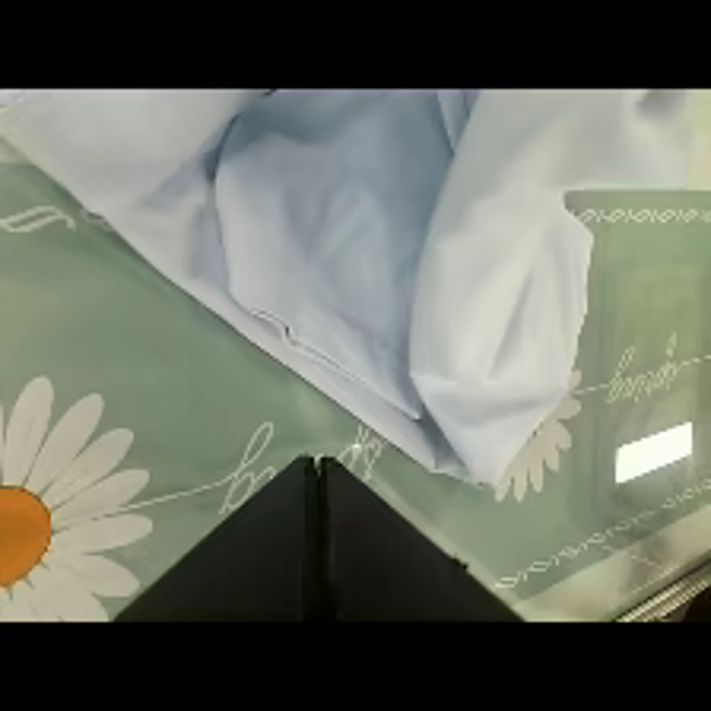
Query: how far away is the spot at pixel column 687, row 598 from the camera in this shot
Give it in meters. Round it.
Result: 0.63
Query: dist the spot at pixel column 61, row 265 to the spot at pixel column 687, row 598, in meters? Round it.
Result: 0.57
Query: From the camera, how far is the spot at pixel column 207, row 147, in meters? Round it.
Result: 0.31
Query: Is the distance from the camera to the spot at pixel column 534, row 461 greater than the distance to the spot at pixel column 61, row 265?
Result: yes
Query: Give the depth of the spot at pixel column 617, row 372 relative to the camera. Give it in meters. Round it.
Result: 0.53
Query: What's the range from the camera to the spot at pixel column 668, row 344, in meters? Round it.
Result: 0.57
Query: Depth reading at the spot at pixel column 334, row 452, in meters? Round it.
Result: 0.38
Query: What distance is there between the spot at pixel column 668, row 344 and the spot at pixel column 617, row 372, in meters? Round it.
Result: 0.07
